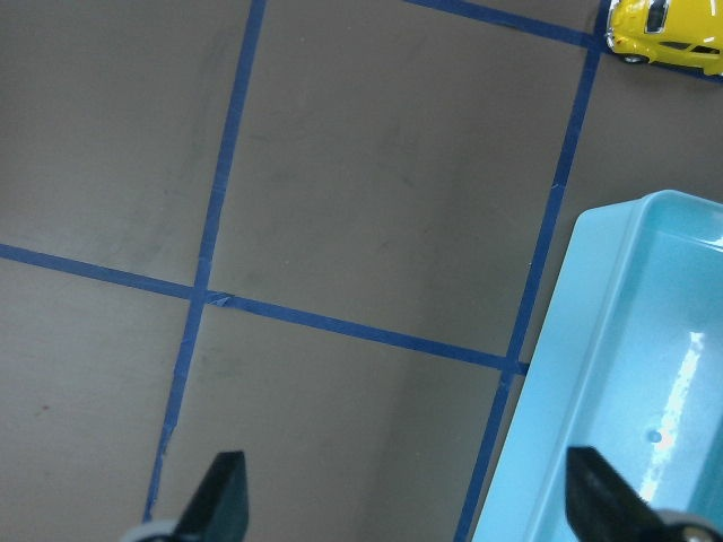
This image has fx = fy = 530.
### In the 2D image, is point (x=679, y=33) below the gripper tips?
no

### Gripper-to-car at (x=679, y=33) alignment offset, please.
7.5 inches to the right, 7.5 inches up

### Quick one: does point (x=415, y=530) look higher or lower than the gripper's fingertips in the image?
lower

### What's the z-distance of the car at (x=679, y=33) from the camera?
13.3 inches

